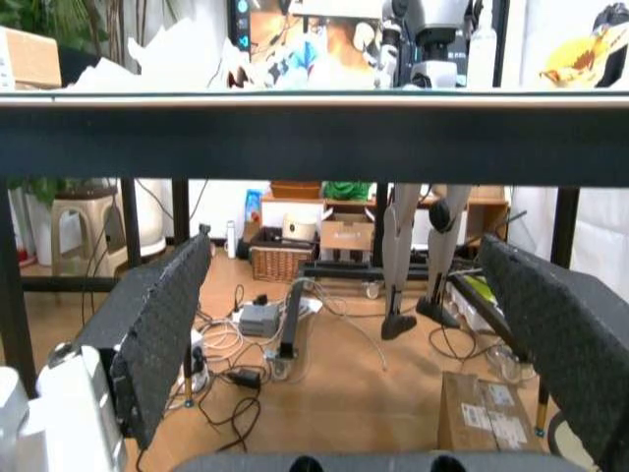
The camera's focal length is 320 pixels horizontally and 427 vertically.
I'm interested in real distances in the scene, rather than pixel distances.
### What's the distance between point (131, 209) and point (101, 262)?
49.1 centimeters.

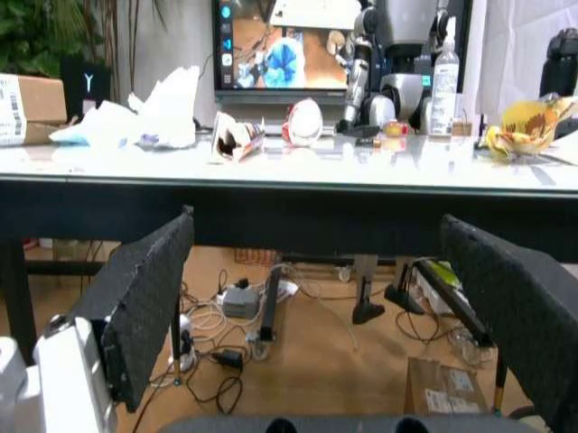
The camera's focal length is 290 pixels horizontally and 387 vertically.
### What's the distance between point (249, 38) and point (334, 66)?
70.0 centimeters.

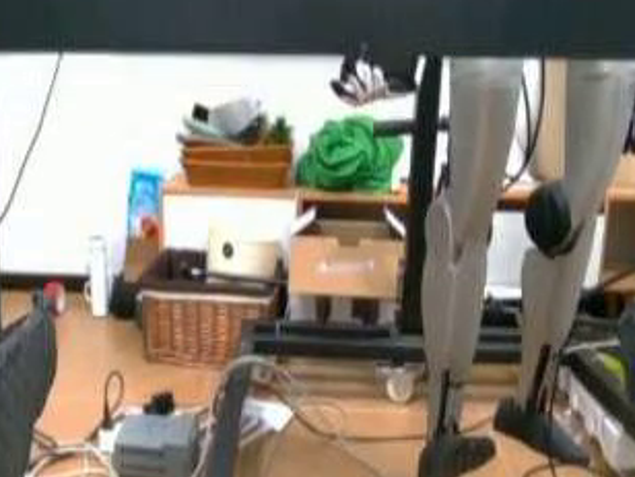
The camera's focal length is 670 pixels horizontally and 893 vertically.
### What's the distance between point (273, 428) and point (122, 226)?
115.9 centimeters.

